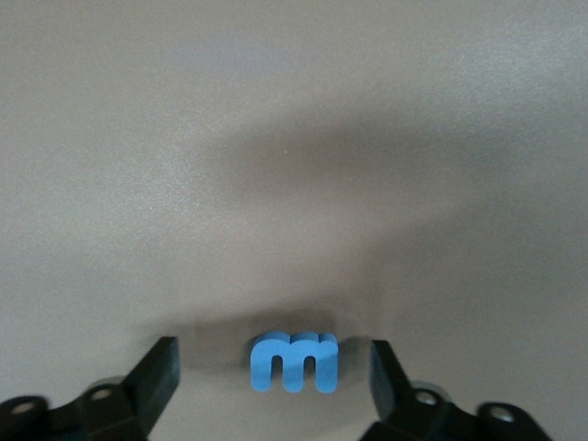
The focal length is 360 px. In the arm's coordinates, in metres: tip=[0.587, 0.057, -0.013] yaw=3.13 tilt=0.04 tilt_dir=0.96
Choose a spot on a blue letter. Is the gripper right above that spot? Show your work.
Blue letter: pixel (299, 346)
Spot straight below the gripper: (274, 359)
Gap right in the image ≈ 0.012 m
Gap up in the image ≈ 0.013 m
Image right, in the arm's axes = (cos(yaw), sin(yaw)) = (cos(3.13), sin(3.13)) = (-1.000, 0.012)
Image up, in the arm's axes = (-sin(yaw), cos(yaw)) = (-0.012, -1.000)
Move = gap right × image right + gap up × image up = 0.012 × (-1.000, 0.012) + 0.013 × (-0.012, -1.000) = (-0.012, -0.013) m
Target = tip + move = (0.587, 0.057) + (-0.012, -0.013) = (0.575, 0.044) m
Length of the move = √((-0.012)² + (-0.013)²) = 0.018 m
Lined up (within 0.02 m)? 0.018 < 0.02, so yes
